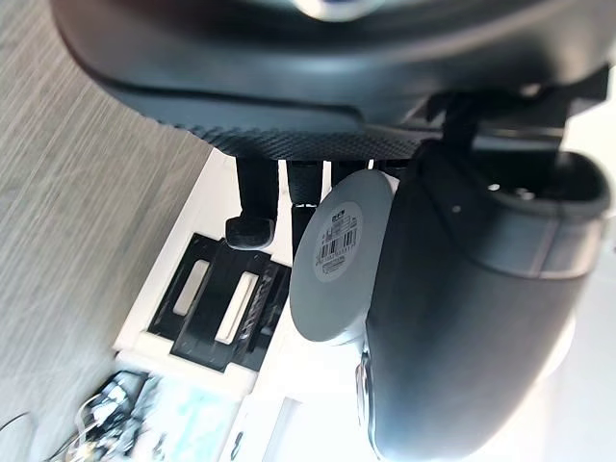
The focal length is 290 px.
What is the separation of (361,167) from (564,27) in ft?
0.311

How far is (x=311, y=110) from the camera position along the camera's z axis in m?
0.053

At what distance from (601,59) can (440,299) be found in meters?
0.042

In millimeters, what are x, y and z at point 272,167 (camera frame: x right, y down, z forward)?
(-23, -35, 133)

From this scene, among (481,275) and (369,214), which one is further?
(369,214)

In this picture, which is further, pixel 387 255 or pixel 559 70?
pixel 387 255

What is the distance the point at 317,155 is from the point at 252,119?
0.144ft

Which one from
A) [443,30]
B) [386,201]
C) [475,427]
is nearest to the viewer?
[443,30]

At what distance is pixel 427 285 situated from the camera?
0.053 meters

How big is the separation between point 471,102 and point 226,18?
1.58 inches

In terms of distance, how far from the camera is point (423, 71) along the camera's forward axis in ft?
0.142

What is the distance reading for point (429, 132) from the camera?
57mm

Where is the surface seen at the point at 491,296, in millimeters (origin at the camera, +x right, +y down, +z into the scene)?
(28, 9, 47)

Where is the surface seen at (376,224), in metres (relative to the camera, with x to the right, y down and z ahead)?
(0.016, -0.005, 0.083)

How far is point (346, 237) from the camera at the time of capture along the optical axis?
0.094m

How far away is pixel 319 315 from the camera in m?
0.097

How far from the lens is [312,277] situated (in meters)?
0.108

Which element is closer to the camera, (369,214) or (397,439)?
(397,439)

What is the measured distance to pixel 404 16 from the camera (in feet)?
0.124

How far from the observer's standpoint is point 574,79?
43mm

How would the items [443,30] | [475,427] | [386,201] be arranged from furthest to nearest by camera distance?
[386,201] > [475,427] > [443,30]
